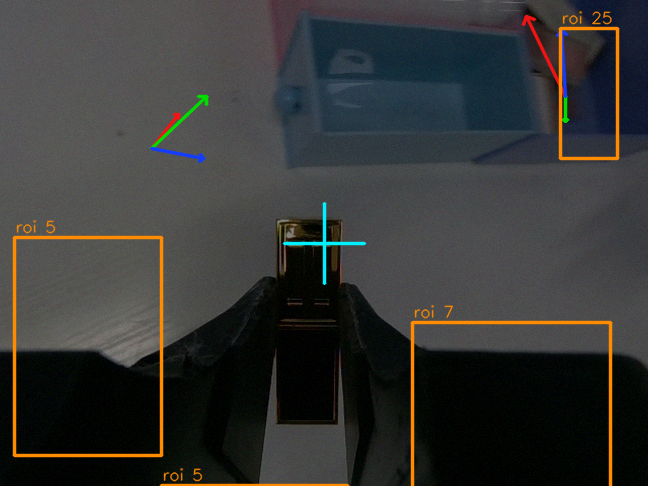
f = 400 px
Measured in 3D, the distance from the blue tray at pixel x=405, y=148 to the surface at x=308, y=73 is 3.5 inches.
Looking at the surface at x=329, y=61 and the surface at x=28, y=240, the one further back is the surface at x=329, y=61.
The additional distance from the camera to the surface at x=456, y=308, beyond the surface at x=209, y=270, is 2.3 inches.
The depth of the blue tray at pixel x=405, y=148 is 11.0 inches.
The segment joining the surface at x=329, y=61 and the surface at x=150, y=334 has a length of 8.8 inches.
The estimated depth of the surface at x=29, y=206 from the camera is 9.4 inches.
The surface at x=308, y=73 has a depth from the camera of 9.0 inches.
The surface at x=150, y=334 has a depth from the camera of 9.9 inches.
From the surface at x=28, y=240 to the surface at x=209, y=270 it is 4.2 inches.
